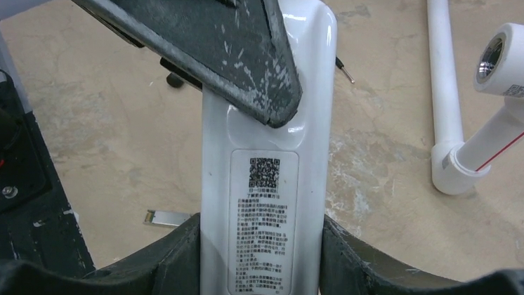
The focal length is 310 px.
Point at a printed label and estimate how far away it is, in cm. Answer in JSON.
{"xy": [265, 169], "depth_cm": 10.5}
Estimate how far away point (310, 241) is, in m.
0.110
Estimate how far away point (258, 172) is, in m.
0.105
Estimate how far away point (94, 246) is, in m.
0.291
